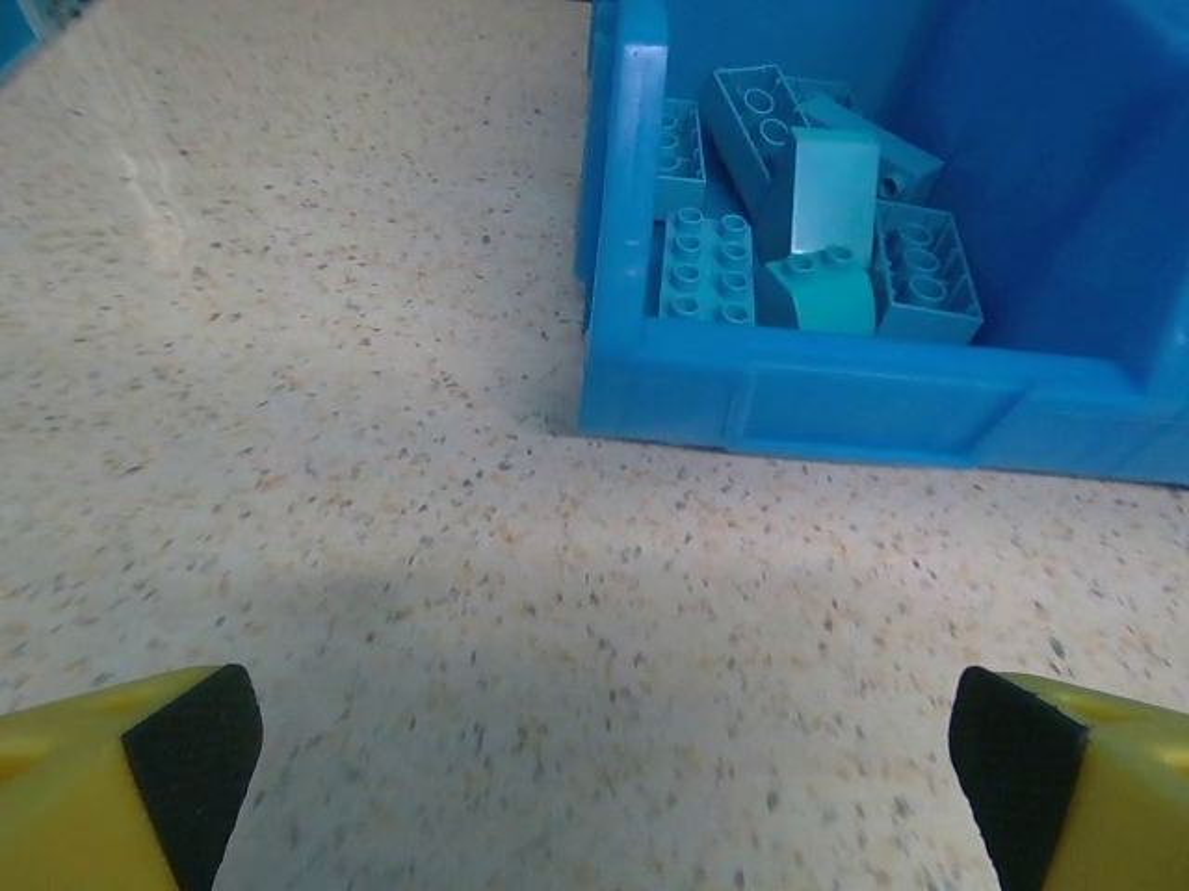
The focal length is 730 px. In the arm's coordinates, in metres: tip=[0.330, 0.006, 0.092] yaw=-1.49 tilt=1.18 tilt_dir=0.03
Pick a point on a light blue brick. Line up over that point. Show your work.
Light blue brick: at (708, 283)
Where the gripper would land: (561, 847)
Error right in the picture ≈ 0.041 m
Error up in the picture ≈ 0.166 m
Picture right, in the arm's axes = (cos(yaw), sin(yaw)) = (cos(-1.49), sin(-1.49)) = (0.081, -0.997)
Picture up, in the arm's axes = (-sin(yaw), cos(yaw)) = (0.997, 0.081)
Move = error right · picture right + error up · picture up = 0.041 · (0.081, -0.997) + 0.166 · (0.997, 0.081) = (0.169, -0.027) m
Goal = tip + move = (0.330, 0.006) + (0.169, -0.027) = (0.499, -0.021) m
Length of the move = √(0.169² + (-0.027)²) = 0.171 m
Lined up to begin with (within 0.02 m)? 0.171 ≥ 0.02, so no
